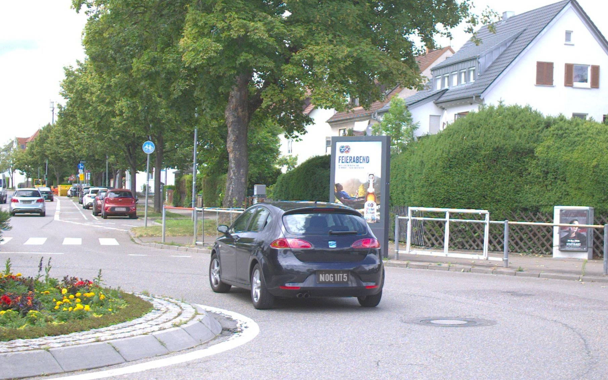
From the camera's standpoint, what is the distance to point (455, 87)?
6920 centimetres

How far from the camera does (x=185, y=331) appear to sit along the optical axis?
11832mm

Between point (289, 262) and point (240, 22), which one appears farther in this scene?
point (240, 22)

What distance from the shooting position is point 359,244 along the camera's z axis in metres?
14.7

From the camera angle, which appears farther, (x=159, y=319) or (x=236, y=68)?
(x=236, y=68)

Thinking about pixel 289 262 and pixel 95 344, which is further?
pixel 289 262

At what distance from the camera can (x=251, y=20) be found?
32847 mm

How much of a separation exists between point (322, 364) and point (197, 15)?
25.7 meters

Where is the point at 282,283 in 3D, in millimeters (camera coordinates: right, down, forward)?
(-270, 1179, 14615)

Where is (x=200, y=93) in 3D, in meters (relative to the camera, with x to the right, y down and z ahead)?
(-3.60, -3.32, 39.94)

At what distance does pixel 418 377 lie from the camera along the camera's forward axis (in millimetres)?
9814

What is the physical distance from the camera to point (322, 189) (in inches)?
1546

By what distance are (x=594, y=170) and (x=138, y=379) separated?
1719 cm

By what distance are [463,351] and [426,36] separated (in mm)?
29146

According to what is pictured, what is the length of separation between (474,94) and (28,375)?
56248mm

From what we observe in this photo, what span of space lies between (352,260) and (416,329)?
1.50m

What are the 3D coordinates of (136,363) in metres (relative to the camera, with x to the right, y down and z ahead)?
(-1.49, 1.53, 10.24)

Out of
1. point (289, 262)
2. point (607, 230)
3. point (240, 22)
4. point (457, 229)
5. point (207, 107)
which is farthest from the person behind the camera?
point (207, 107)

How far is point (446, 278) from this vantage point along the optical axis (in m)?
21.4

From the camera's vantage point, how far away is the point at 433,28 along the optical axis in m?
37.0

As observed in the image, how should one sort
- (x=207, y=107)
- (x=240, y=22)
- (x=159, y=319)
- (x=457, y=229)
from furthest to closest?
(x=207, y=107), (x=240, y=22), (x=457, y=229), (x=159, y=319)

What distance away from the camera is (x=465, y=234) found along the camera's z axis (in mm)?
26525

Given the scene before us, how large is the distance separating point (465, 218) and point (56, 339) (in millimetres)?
17154
